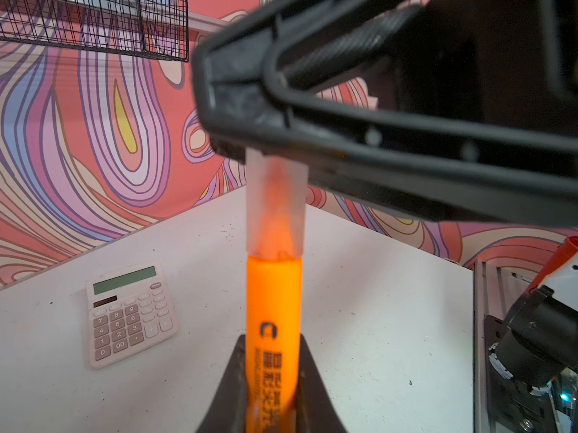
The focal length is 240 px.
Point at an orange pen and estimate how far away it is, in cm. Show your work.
Location: (274, 381)
Edges: (246, 291), (300, 291)
Size in pixels = 300 - 246 = 54 px
True size ~ 1.4 cm
Distance from the camera = focal length * true size / size in pixels = 240 * 1.4 / 54 = 6.2 cm
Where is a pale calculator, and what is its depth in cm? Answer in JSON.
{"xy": [132, 319], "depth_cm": 38.5}
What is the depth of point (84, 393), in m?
0.314
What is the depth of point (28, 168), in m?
0.451
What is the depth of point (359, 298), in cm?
48.6
